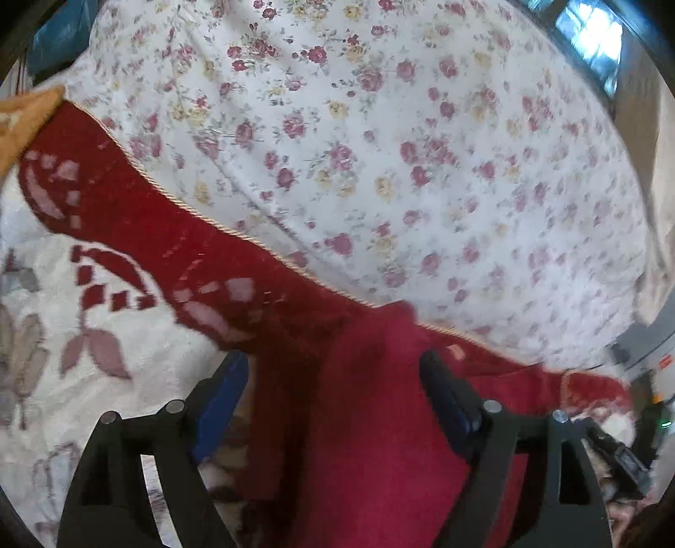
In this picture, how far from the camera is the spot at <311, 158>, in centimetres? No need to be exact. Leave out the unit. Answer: 26
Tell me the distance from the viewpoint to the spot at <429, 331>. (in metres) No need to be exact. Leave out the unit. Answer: 0.34
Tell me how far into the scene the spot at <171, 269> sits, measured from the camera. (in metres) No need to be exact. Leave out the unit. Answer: 0.22
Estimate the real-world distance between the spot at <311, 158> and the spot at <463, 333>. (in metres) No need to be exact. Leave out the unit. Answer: 0.32
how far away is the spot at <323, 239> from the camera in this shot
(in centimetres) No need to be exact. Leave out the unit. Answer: 29
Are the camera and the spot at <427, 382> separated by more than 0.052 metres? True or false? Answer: True.
